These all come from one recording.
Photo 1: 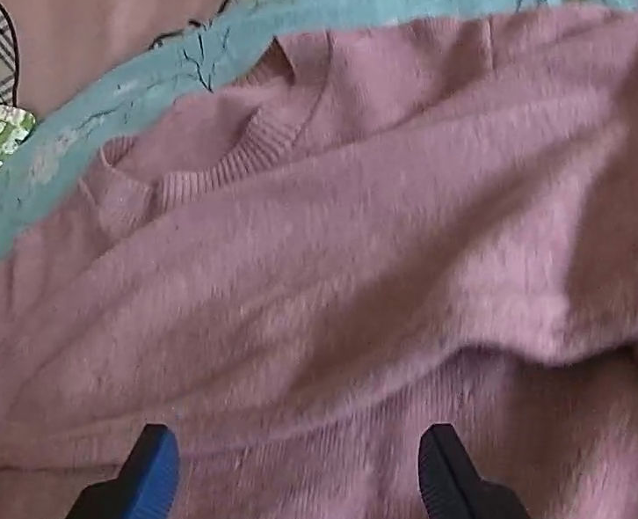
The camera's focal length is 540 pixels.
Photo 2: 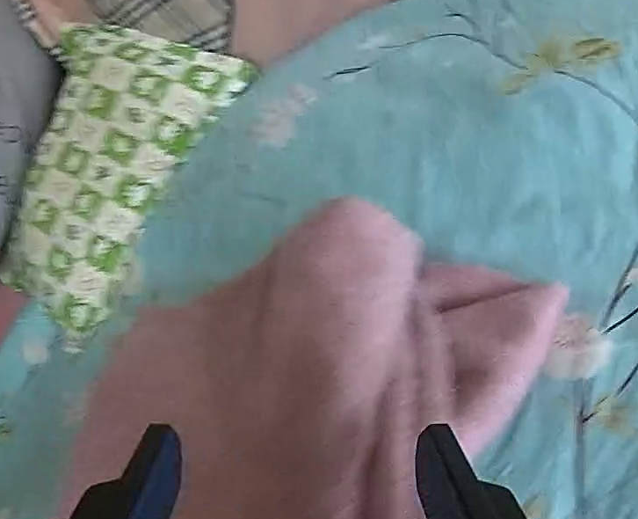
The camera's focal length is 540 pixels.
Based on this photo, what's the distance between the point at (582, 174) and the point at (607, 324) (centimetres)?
7.5
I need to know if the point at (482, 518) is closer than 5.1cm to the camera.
nope
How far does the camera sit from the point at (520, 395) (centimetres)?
18.7
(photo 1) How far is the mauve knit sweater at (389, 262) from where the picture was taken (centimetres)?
21.7
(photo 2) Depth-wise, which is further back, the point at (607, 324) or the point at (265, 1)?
point at (265, 1)
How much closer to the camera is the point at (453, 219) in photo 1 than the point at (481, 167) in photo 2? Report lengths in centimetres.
5.1
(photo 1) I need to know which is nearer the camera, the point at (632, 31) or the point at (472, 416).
point at (472, 416)
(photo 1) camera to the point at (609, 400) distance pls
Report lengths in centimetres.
14.2
